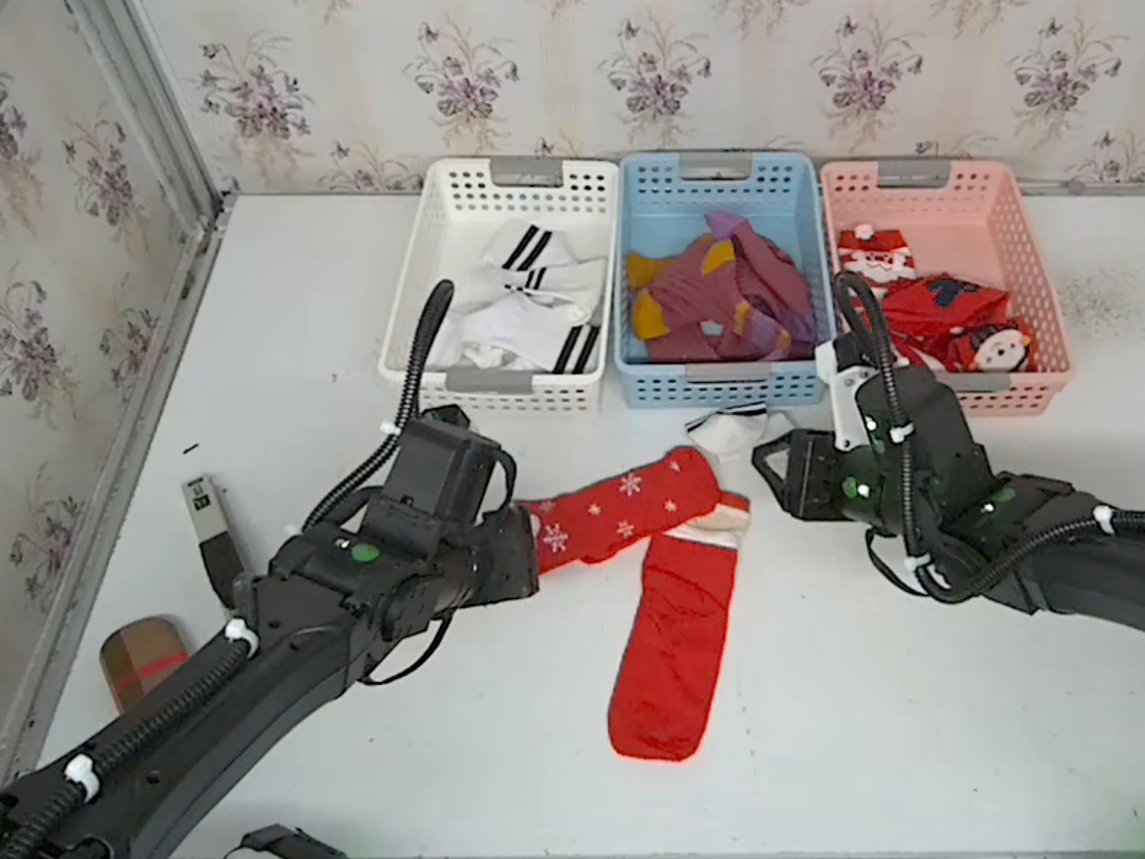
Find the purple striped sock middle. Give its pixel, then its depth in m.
(733, 296), 1.028 m
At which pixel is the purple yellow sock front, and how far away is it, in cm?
(658, 312), 107.7 cm
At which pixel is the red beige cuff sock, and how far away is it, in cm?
(724, 524), 95.3 cm
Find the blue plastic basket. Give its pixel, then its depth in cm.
(719, 253), 105.1 cm
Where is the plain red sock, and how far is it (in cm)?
(671, 671), 86.7 cm
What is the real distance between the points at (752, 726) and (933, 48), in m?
0.711
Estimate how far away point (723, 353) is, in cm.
105.4
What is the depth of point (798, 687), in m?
0.870
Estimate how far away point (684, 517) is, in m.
0.947
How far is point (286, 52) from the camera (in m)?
1.109
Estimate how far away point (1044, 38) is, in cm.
113.0
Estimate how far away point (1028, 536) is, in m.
0.632
